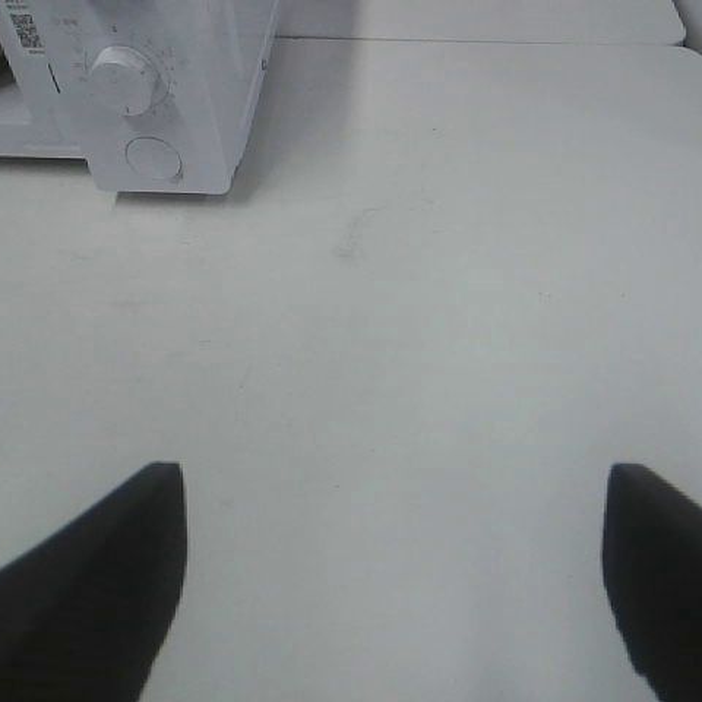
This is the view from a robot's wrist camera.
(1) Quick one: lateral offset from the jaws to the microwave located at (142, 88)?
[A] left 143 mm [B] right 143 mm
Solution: [A] left 143 mm
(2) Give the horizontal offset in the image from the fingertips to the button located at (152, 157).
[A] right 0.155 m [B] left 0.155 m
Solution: [B] left 0.155 m
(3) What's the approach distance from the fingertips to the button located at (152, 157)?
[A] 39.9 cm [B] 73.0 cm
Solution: [A] 39.9 cm
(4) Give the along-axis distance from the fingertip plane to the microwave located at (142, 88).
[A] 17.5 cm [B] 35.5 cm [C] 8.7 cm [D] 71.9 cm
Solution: [B] 35.5 cm
